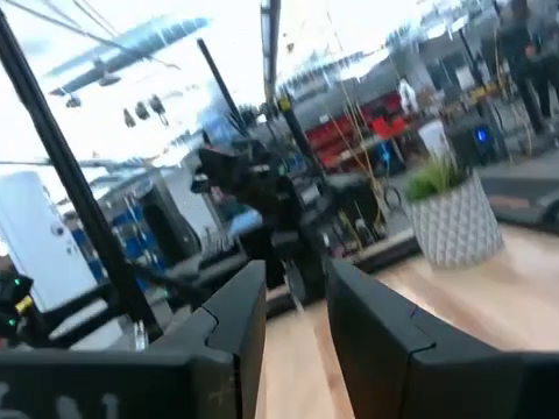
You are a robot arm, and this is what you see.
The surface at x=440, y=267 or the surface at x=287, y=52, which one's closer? The surface at x=440, y=267
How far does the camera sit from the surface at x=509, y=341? 0.42 metres
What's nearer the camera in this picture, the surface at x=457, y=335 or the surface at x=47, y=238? The surface at x=457, y=335
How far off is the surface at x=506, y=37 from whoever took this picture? 4.05 metres
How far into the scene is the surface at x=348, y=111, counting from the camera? 4.50 metres
